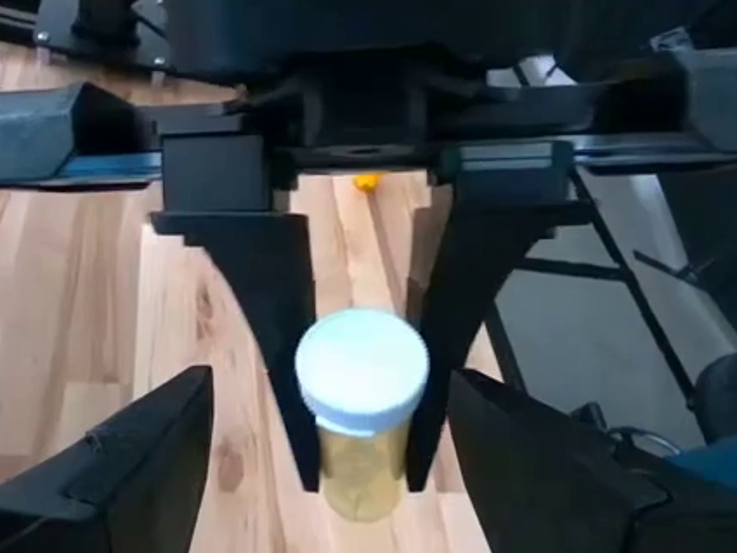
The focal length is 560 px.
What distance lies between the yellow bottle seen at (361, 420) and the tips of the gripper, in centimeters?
The yellow bottle seen at (361, 420) is 0.6 centimeters away.
